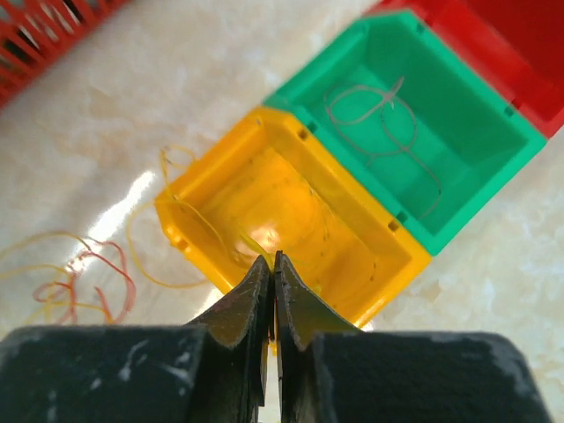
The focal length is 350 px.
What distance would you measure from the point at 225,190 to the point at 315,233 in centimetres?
9.0

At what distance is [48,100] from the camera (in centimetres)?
32.6

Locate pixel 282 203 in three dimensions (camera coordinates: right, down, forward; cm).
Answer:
(0.1, -1.0, 31.3)

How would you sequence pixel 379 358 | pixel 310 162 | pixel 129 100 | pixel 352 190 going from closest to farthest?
1. pixel 379 358
2. pixel 352 190
3. pixel 310 162
4. pixel 129 100

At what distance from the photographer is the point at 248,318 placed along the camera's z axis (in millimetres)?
82

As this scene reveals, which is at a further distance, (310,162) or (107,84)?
(107,84)

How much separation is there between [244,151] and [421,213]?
16.7 cm

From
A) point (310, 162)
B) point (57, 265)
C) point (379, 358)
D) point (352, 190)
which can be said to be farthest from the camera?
point (57, 265)

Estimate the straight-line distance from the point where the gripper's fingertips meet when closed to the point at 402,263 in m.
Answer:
0.124

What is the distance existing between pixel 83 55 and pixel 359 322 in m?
0.349

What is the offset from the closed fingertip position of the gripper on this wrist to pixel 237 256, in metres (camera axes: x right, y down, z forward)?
(-0.035, 0.017, 0.156)

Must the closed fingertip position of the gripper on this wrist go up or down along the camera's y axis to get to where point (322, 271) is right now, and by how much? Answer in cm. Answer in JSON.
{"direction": "down", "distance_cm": 3.1}

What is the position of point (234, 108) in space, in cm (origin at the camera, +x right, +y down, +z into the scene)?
(-4.5, -10.0, 32.8)

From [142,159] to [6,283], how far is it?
0.162m

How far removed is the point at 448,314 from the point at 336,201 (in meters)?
0.148

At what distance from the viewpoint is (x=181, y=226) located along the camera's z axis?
0.246 meters

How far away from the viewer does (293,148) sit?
27.0 centimetres

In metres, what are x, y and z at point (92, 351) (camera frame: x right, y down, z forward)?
(-0.018, 0.013, 0.032)

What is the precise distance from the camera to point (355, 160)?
243 millimetres

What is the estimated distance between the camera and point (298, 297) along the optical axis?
0.316ft

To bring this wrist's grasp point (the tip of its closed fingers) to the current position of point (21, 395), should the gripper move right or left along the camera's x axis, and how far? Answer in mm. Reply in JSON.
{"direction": "left", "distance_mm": 19}

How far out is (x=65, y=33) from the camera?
12.20 inches

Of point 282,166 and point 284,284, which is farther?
point 282,166

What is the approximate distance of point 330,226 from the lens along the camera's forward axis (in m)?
0.310

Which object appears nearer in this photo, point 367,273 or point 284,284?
point 284,284

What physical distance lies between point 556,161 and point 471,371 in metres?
0.389

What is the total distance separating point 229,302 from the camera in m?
0.093
